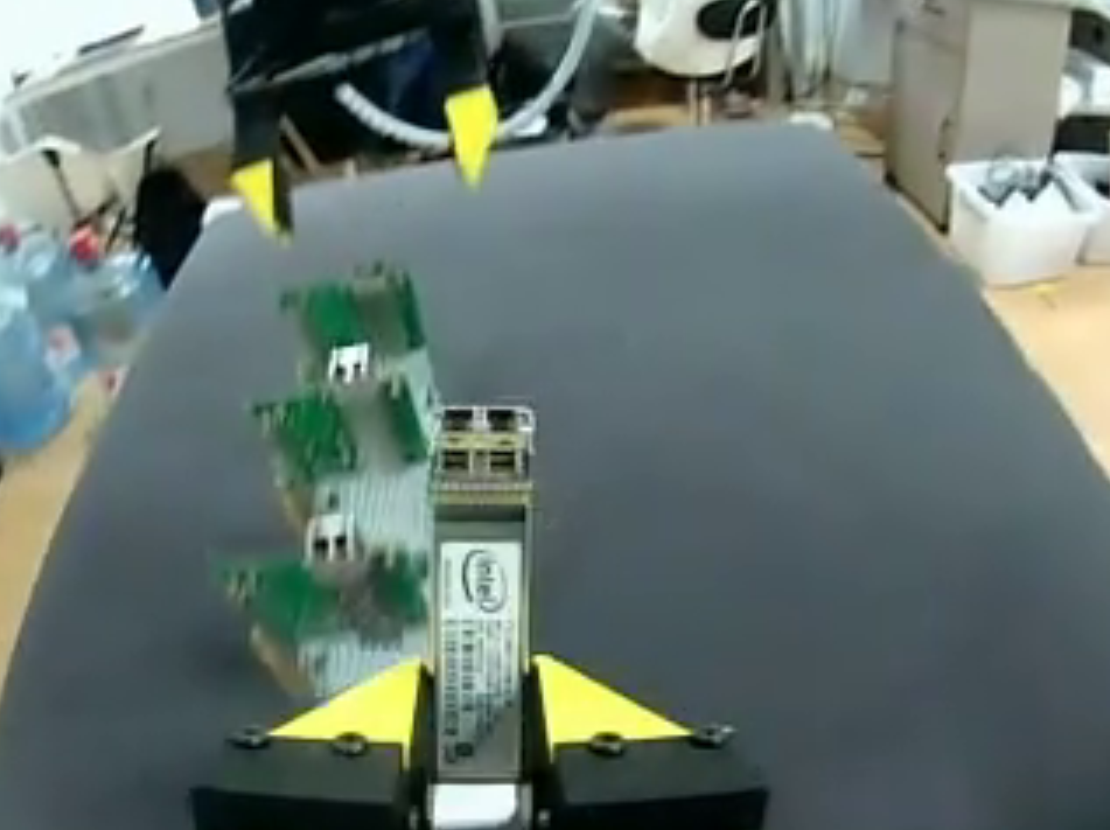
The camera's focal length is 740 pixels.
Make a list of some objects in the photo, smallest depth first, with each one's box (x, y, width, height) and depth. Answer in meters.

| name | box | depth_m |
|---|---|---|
| green circuit board | [221, 266, 220, 431] | 0.286 |
| white plastic bin | [949, 161, 147, 126] | 1.498 |
| blue water bottle | [70, 228, 91, 140] | 1.568 |

